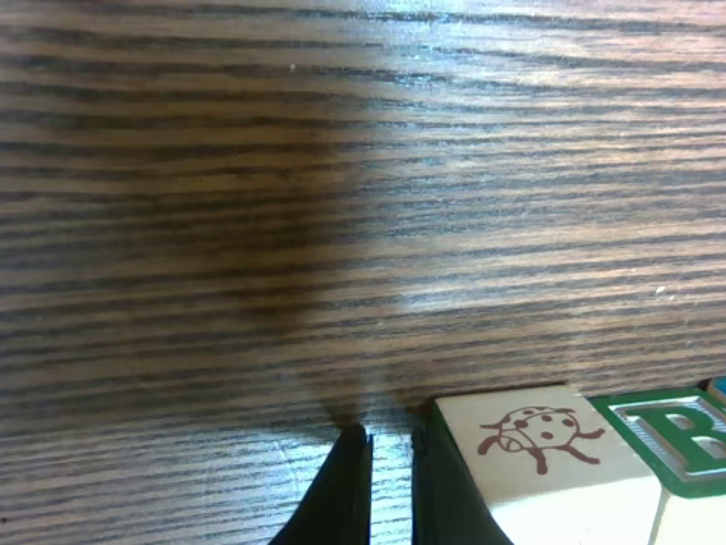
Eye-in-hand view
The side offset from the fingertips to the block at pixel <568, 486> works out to 3.0 cm to the right.
